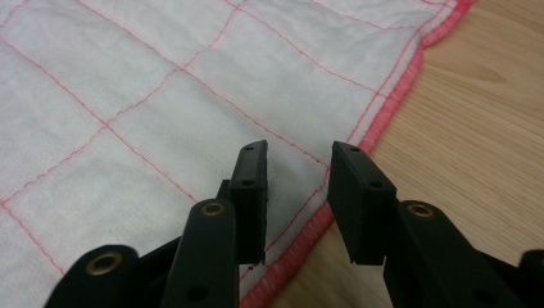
range delta the point at x=389, y=44 minus the point at x=524, y=131 (millimeters):
23
the point at x=180, y=273 camera depth (millimeters):
52
distance from the cloth near x=159, y=108 to the point at x=108, y=117 (millimeters):
23
dist the point at x=180, y=273 to the point at x=389, y=44 (millimeters):
154
camera range to the point at x=108, y=21 (millimeters):
157
range to the cloth near x=159, y=108 (millimeters):
131
the point at x=211, y=80 z-depth (millimeters):
140
range to the point at x=41, y=68 (millimeters):
142
